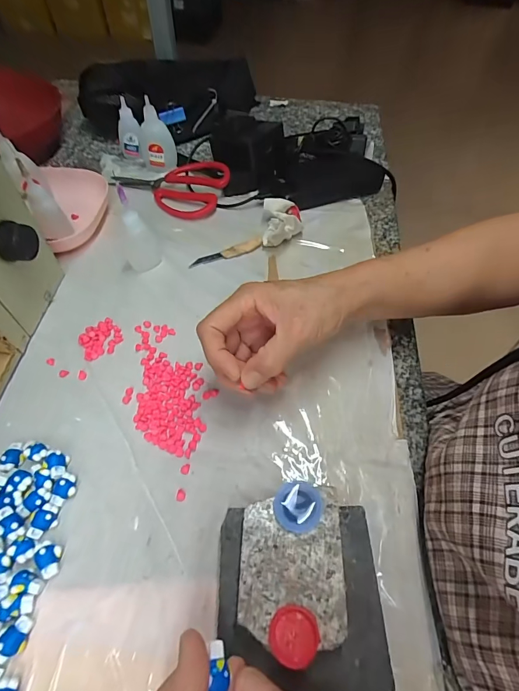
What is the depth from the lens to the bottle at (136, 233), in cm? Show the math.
Opposite edges: (120, 184), (139, 272)
Real span across the view ≈ 9.0 cm
Apparent span = √((139 - 120)² + (272 - 184)²) = 90 px
Focal length ≈ 360 px
Distance = focal length · real span / apparent span = 360 · 9.0 / 90 = 36.0 cm
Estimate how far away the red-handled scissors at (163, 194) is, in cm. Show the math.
Opposite edges: (116, 183), (226, 165)
Real span across the view ≈ 14.1 cm
Apparent span = √((226 - 116)² + (183 - 165)²) = 111 px
Distance = focal length · real span / apparent span = 360 · 14.1 / 111 = 45.7 cm
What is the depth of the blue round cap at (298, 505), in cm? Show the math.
Opposite edges: (298, 481), (298, 534)
Real span across the view ≈ 3.4 cm
Apparent span = 534 - 481 = 53 px
Distance = focal length · real span / apparent span = 360 · 3.4 / 53 = 23.1 cm
